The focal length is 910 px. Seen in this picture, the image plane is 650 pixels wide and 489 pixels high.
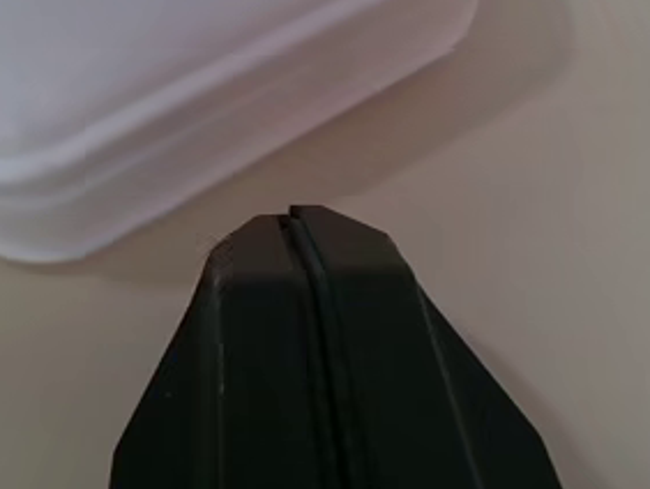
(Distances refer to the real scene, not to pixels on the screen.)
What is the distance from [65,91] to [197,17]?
15 mm

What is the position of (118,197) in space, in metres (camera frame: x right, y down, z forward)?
(-0.022, -0.005, 0.094)

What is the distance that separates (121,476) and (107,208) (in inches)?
1.48

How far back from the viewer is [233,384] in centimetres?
6.5

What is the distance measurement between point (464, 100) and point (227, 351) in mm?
65

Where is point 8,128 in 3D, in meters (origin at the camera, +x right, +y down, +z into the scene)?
(-0.030, -0.011, 0.083)

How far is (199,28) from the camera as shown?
0.086 meters

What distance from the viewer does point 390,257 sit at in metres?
0.078

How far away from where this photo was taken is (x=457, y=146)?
4.62 inches

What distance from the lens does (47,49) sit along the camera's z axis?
0.085 m

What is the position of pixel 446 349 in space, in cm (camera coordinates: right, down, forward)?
(0.9, 0.8, 7.2)

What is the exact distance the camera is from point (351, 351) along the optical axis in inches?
2.67

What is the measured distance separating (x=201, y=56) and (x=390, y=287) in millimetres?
29

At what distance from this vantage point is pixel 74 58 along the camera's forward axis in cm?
8.5

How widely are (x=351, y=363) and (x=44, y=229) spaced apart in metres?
0.043

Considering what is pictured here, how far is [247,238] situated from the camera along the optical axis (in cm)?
8.1

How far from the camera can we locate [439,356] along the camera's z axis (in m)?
0.070

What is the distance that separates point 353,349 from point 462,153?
0.055 m
